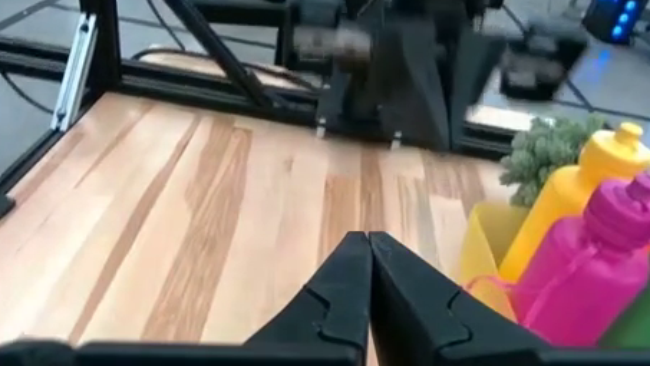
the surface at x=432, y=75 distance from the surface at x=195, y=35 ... 0.43 meters.
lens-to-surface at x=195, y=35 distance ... 0.59 meters.
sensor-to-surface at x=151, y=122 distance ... 0.61 meters.
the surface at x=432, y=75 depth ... 0.25 meters.
